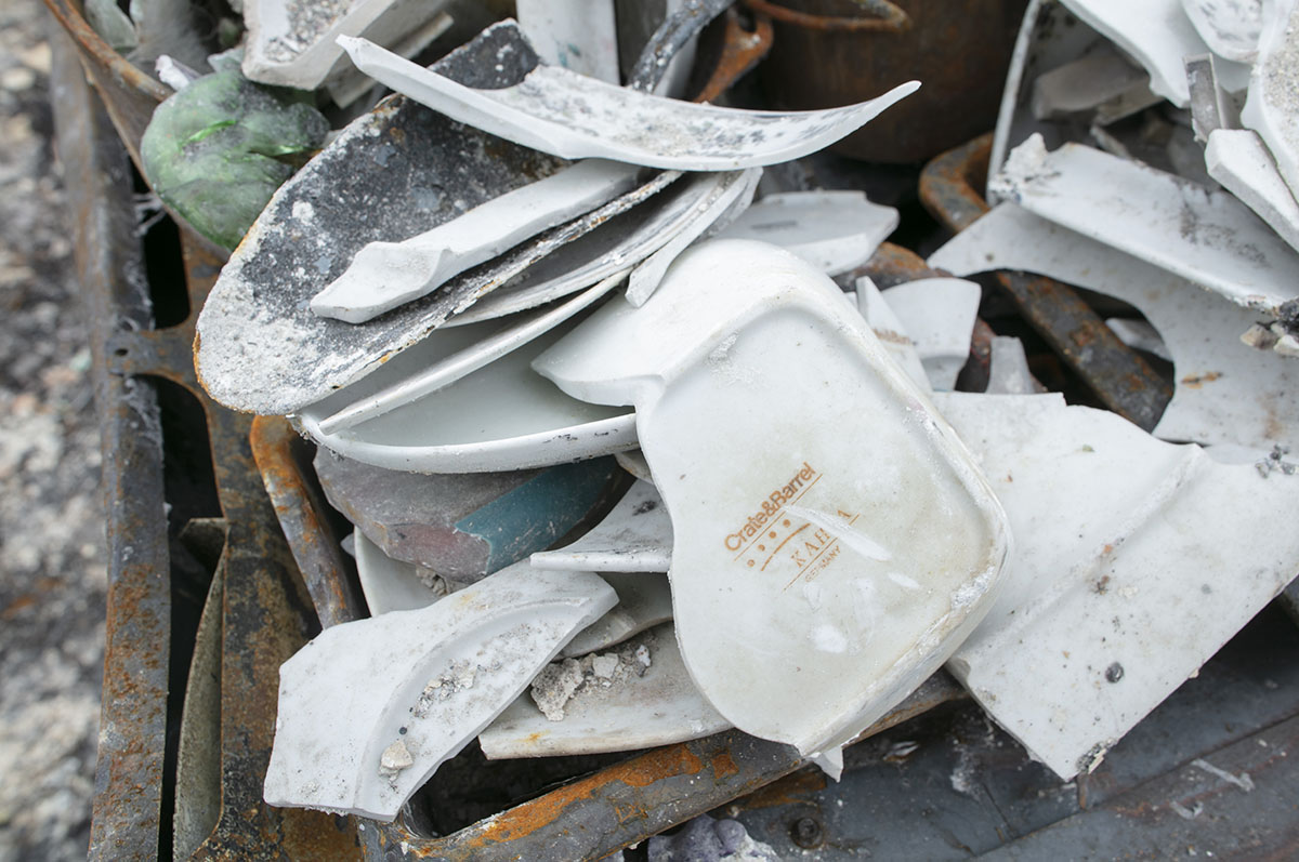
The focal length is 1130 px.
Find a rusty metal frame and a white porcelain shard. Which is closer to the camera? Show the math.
Rusty metal frame: pixel (1050, 297), depth ≈ 44.5 cm
White porcelain shard: pixel (619, 116), depth ≈ 38.8 cm
Compare the depths: 38.8 < 44.5
Closer: white porcelain shard
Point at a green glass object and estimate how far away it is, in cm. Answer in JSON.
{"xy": [226, 150], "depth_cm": 39.9}
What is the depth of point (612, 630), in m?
0.36
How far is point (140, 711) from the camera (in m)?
0.39
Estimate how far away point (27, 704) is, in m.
0.51
